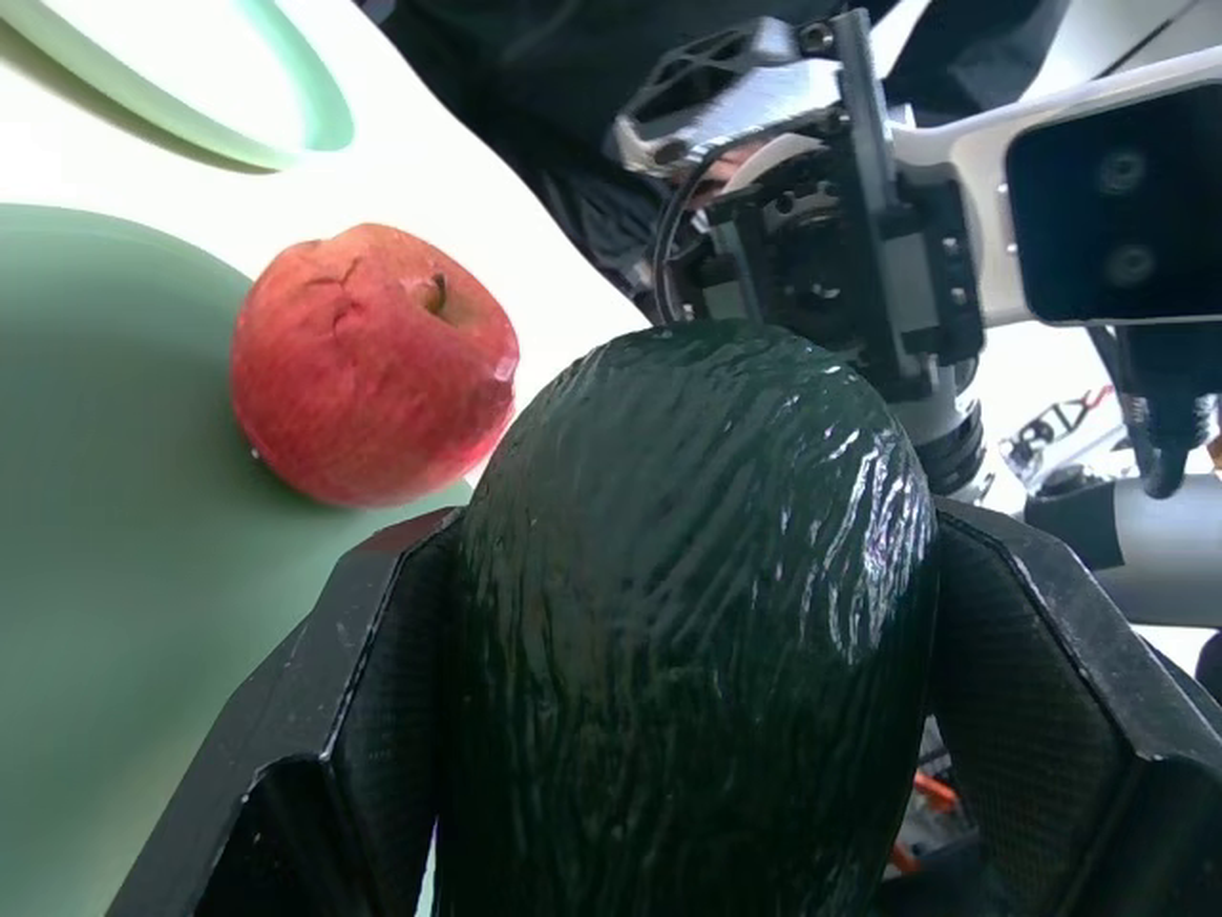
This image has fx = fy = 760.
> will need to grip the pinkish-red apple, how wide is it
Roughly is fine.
7 centimetres
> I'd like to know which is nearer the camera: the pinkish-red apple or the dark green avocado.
the dark green avocado
